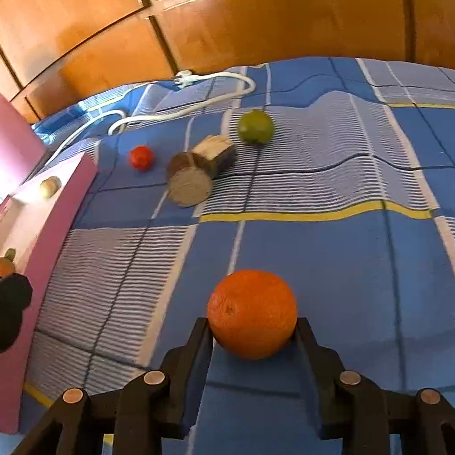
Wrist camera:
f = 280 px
| width of the orange at x=253, y=305 | 0.036 metres |
